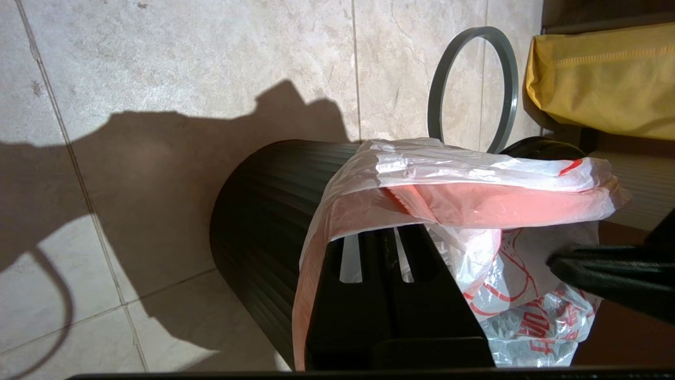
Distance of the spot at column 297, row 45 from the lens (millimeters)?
362 mm.
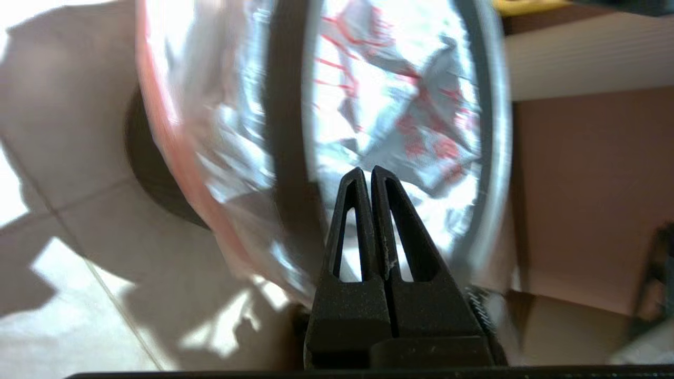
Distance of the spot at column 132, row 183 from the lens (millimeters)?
345 mm.
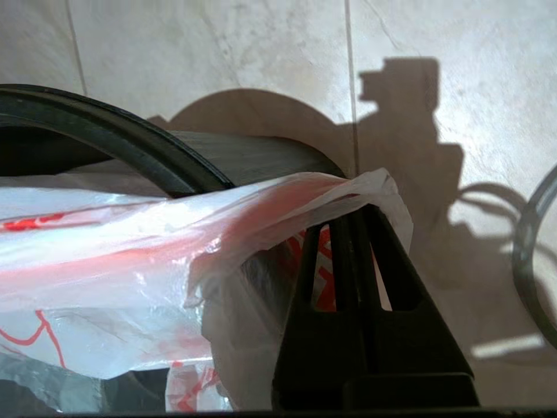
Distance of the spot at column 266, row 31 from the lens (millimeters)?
357 mm.
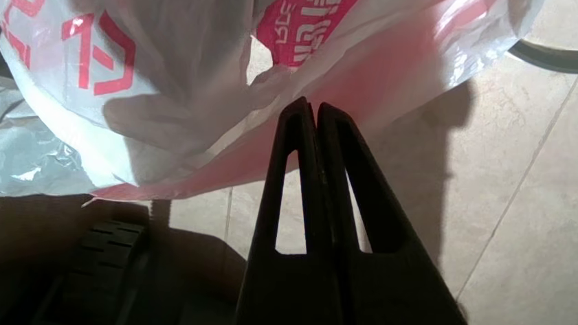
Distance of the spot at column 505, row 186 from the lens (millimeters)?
481 mm.
